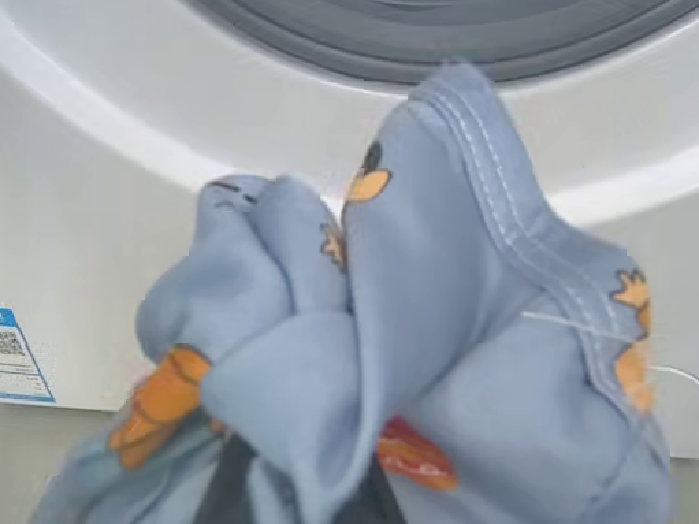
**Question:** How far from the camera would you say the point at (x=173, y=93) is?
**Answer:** 31.1 cm

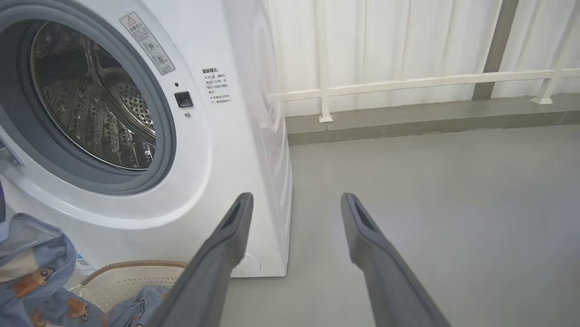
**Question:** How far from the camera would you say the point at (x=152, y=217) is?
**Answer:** 46.5 cm

